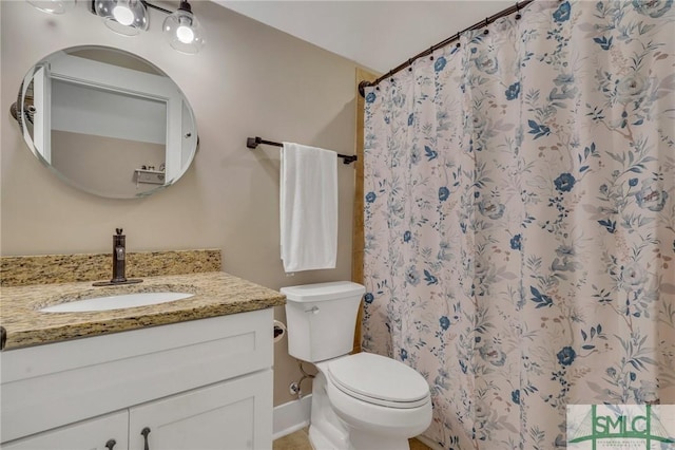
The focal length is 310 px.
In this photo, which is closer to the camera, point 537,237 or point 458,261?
point 537,237

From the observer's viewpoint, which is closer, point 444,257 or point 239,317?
point 239,317

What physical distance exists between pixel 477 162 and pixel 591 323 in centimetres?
70

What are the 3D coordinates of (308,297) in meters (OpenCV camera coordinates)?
(-0.14, 0.34, 1.47)

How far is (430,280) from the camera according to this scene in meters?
1.51

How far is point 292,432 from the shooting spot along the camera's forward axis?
166cm

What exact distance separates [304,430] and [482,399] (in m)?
0.95

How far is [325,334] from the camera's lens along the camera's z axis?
1538mm

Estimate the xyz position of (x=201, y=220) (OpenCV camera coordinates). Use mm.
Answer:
(-617, -22, 1426)

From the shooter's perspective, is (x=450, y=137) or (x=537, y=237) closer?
(x=537, y=237)

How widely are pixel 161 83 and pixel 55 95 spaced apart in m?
0.36

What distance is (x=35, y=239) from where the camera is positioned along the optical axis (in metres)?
1.10

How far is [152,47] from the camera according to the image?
4.29ft

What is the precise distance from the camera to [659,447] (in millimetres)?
947

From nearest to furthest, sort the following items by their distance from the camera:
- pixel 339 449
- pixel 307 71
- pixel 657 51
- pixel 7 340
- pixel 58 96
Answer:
pixel 7 340 < pixel 657 51 < pixel 58 96 < pixel 339 449 < pixel 307 71

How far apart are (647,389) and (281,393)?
1.48 m

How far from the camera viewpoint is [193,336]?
846mm

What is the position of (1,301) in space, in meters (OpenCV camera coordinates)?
(-0.92, 0.21, 0.86)

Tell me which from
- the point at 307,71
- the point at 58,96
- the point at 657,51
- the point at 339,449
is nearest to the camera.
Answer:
the point at 657,51

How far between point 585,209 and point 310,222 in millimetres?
1160

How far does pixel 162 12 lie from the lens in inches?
52.3

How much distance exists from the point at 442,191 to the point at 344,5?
1378 millimetres

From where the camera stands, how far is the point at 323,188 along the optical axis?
1.72 m
